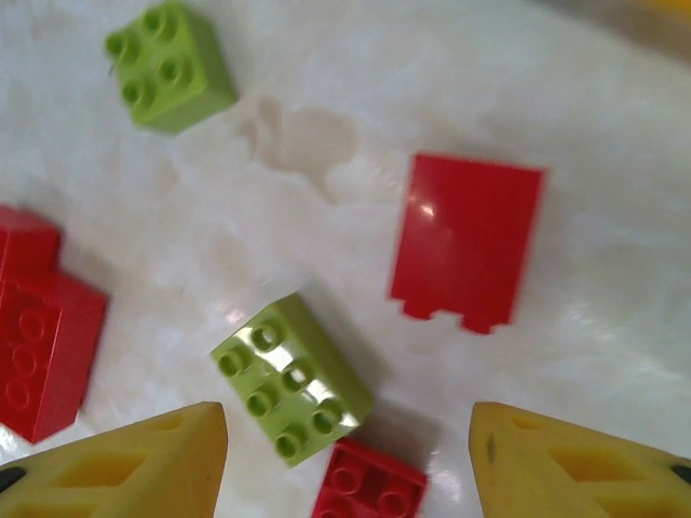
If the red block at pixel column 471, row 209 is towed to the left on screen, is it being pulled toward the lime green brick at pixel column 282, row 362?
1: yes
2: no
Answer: 1
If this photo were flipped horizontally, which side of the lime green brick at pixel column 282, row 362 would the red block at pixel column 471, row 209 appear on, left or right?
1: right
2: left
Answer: 2
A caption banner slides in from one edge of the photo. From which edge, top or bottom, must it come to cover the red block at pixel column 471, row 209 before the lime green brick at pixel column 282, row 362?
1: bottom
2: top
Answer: 2
